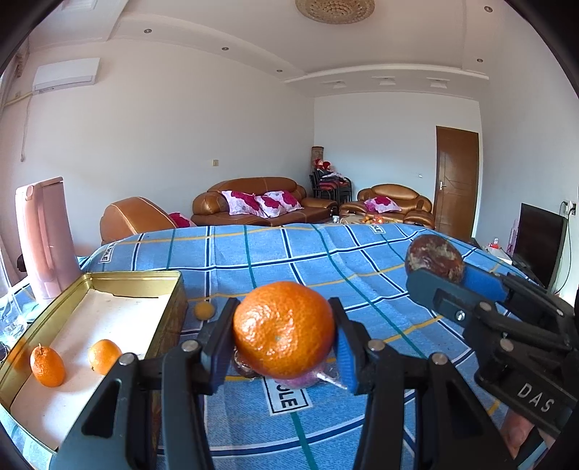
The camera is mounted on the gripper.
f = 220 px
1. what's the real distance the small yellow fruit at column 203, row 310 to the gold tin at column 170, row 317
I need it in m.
About 0.062 m.
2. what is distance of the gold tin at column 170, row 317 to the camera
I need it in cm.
It's roughly 20.9 cm from the lens.
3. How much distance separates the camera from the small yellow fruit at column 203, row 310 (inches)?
Estimated at 10.5 in.
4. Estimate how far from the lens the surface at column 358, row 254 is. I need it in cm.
Around 43.5 cm.
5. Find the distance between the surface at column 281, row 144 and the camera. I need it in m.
Approximately 3.640 m.
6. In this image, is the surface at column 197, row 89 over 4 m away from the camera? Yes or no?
no
